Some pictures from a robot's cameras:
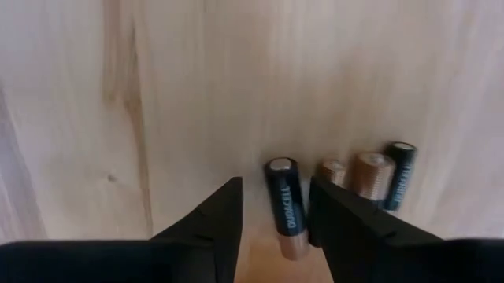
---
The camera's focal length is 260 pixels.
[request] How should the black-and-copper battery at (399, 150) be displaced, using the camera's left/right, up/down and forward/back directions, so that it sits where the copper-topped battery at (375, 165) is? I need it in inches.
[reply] left by 0.4 in, then down by 0.2 in, then back by 0.1 in
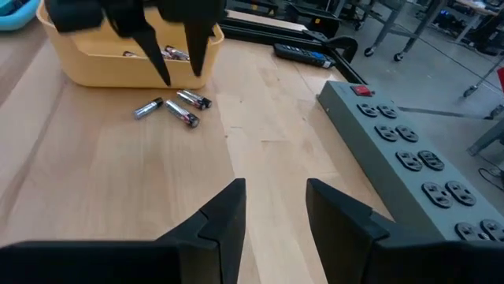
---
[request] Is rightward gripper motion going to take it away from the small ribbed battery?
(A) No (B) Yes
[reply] B
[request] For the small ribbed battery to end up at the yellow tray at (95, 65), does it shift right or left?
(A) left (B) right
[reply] A
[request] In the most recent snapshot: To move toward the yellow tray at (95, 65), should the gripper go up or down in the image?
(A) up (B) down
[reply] A
